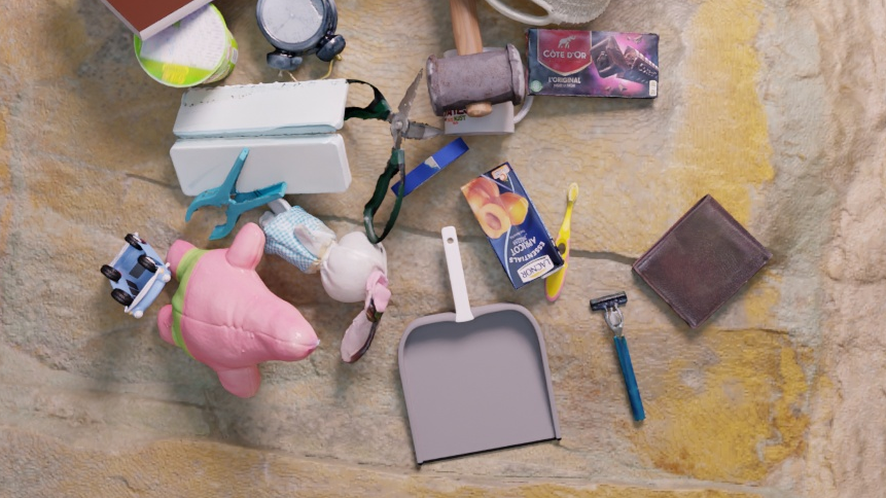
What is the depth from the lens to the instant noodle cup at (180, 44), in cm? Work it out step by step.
Opposite edges: (145, 71), (232, 34)
True size across the line of sight ≈ 10.3 cm
Size in pixels = √((232 − 145)² + (71 − 34)²) = 95 px
Focal length ≈ 940 px
Depth = focal length × true size ÷ size in pixels = 940 × 10.3 ÷ 95 = 101.9 cm
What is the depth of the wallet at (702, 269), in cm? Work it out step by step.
Opposite edges: (663, 300), (741, 224)
True size across the line of sight ≈ 12.1 cm
Size in pixels = √((741 − 663)² + (300 − 224)²) = 109 px
Depth = focal length × true size ÷ size in pixels = 940 × 12.1 ÷ 109 = 104.3 cm
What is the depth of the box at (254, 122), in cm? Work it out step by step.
Opposite edges: (169, 152), (346, 147)
True size across the line of sight ≈ 19.4 cm
Size in pixels = √((346 − 169)² + (152 − 147)²) = 177 px
Depth = focal length × true size ÷ size in pixels = 940 × 19.4 ÷ 177 = 103.0 cm
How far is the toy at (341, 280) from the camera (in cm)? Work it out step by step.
Opposite edges: (271, 201), (371, 344)
True size across the line of sight ≈ 19.1 cm
Size in pixels = √((371 − 271)² + (344 − 201)²) = 174 px
Depth = focal length × true size ÷ size in pixels = 940 × 19.1 ÷ 174 = 103.2 cm
